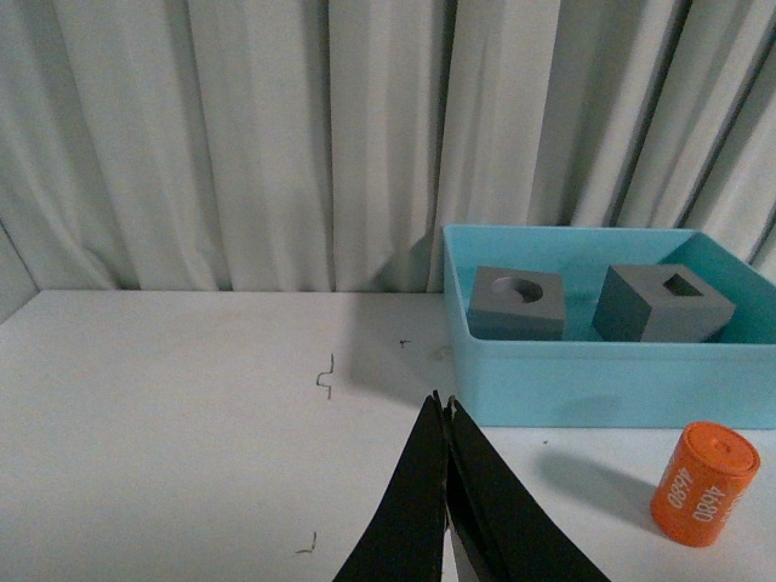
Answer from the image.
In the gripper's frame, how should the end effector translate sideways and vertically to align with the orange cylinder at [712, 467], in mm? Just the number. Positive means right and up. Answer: (201, -180)
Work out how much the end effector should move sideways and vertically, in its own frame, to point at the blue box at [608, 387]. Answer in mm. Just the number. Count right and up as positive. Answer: (179, -201)
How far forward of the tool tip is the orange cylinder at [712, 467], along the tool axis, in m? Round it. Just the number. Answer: 0.14
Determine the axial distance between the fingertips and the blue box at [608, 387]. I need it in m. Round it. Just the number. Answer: 0.24
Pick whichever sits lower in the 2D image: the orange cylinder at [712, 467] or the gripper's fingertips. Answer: the orange cylinder at [712, 467]
